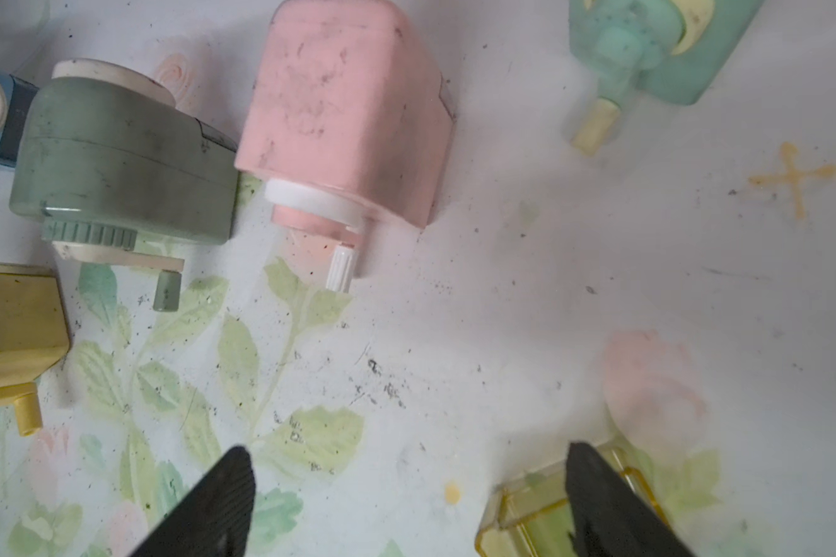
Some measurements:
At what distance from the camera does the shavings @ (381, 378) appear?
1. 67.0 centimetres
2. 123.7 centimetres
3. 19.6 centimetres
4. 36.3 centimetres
3
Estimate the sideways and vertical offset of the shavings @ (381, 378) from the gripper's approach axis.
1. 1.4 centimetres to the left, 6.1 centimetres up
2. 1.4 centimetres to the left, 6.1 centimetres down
2
